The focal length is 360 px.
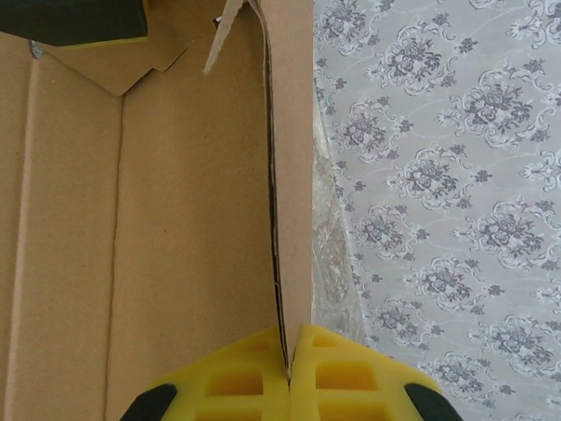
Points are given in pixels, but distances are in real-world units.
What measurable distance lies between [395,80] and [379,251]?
0.191 meters

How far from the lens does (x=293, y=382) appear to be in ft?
0.212

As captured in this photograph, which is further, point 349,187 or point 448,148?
point 349,187

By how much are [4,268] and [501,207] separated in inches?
14.59

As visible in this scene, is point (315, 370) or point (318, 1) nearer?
point (315, 370)

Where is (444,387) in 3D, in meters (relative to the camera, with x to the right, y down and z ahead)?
(0.196, 0.211, 0.429)

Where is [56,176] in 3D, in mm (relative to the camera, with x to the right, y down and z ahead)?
(-113, -17, 182)

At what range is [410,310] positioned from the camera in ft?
1.397

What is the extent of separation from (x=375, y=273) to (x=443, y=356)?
120 millimetres

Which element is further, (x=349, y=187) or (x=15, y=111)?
(x=349, y=187)

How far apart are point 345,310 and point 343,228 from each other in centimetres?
9.5

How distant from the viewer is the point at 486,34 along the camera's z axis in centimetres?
29.6

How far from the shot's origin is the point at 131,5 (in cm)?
10.7

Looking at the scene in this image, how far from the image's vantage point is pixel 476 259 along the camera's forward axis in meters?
0.358

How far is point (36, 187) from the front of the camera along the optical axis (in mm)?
177

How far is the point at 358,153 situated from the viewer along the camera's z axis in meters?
0.406

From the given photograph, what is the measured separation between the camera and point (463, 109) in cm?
32.4

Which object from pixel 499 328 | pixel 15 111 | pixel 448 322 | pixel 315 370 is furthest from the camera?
pixel 448 322

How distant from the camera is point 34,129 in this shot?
17.4 cm

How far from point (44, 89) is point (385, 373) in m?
0.191

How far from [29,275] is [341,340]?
0.553 ft

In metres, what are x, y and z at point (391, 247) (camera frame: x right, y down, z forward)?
(0.128, 0.043, 0.416)

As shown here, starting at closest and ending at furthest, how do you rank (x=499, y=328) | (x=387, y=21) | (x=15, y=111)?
(x=15, y=111), (x=387, y=21), (x=499, y=328)
